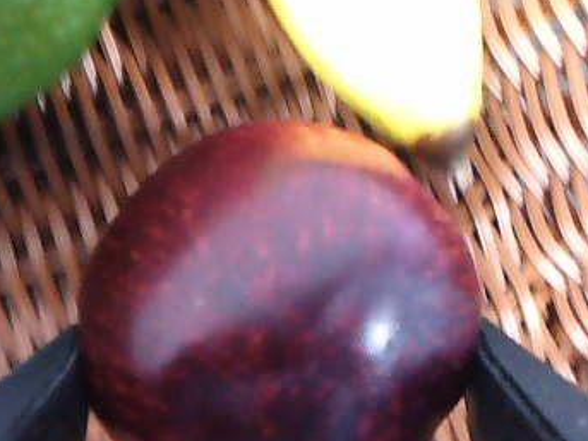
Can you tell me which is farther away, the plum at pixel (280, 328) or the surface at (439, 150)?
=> surface at (439, 150)
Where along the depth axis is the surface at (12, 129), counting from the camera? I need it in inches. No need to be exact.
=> 6
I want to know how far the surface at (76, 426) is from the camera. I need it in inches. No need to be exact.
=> 4
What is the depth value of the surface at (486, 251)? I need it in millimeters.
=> 169
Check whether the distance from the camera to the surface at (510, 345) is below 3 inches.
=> No.
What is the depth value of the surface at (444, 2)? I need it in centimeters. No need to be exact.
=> 13
